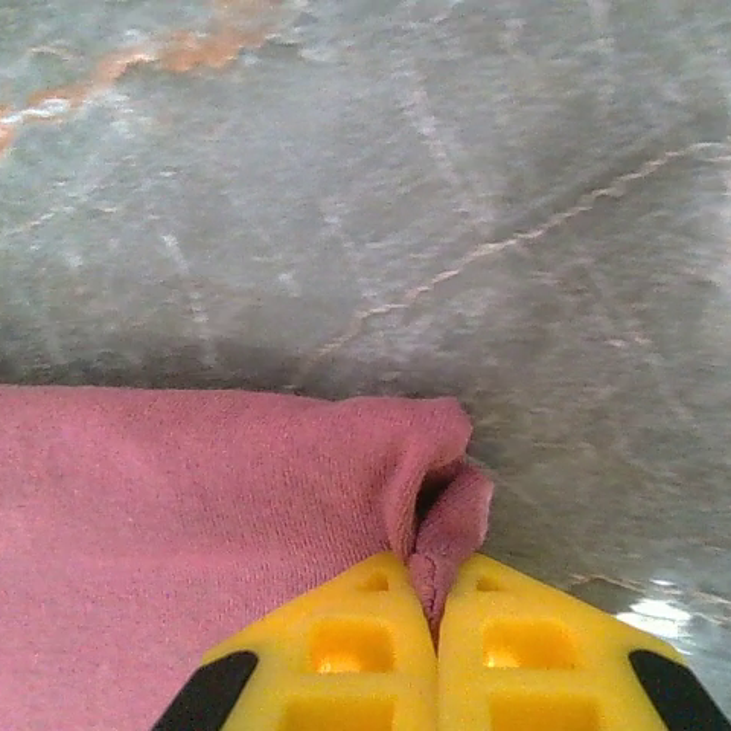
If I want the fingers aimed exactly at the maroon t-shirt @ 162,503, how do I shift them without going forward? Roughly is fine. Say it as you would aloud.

five centimetres to the left; one centimetre up

